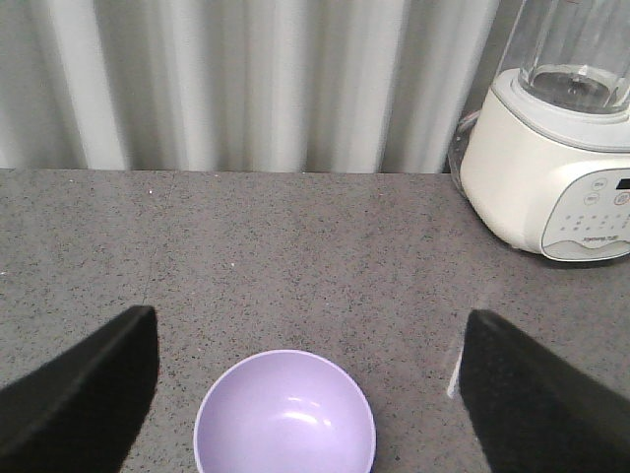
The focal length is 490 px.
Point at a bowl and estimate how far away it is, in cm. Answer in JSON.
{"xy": [285, 411], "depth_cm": 41.6}
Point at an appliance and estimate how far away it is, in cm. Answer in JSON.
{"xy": [545, 169], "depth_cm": 52.9}
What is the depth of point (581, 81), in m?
0.563
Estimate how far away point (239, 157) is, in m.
0.740
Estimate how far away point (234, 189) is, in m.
0.690
